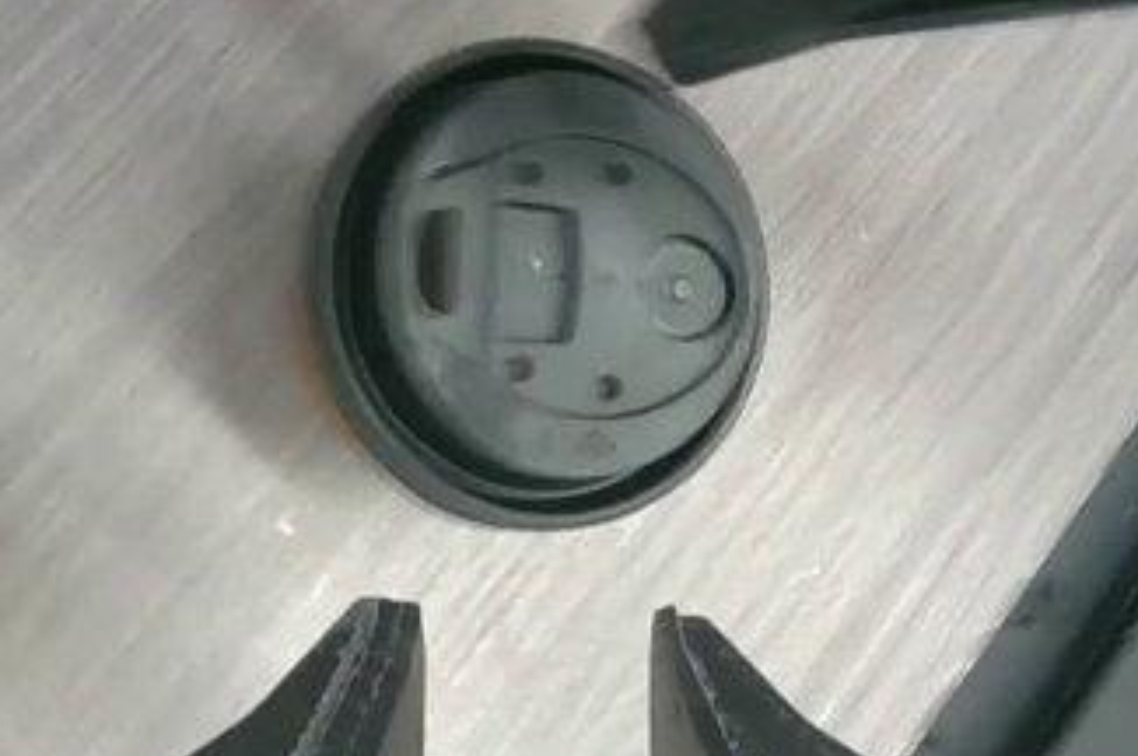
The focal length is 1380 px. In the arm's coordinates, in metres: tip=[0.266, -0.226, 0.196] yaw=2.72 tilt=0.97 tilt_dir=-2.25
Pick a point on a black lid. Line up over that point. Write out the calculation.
Black lid: at (540, 285)
Spot straight below the gripper: (266, 578)
Error right in the picture ≈ 0.031 m
Error up in the picture ≈ 0.053 m
Picture right, in the arm's axes = (cos(yaw), sin(yaw)) = (cos(2.72), sin(2.72)) = (-0.912, 0.409)
Picture up, in the arm's axes = (-sin(yaw), cos(yaw)) = (-0.409, -0.912)
Move = error right · picture right + error up · picture up = 0.031 · (-0.912, 0.409) + 0.053 · (-0.409, -0.912) = (-0.050, -0.036) m
Goal = tip + move = (0.266, -0.226) + (-0.050, -0.036) = (0.216, -0.262) m
Distance to move = √((-0.050)² + (-0.036)²) = 0.062 m
Lined up before the move (within 0.02 m)? 0.062 ≥ 0.02, so no
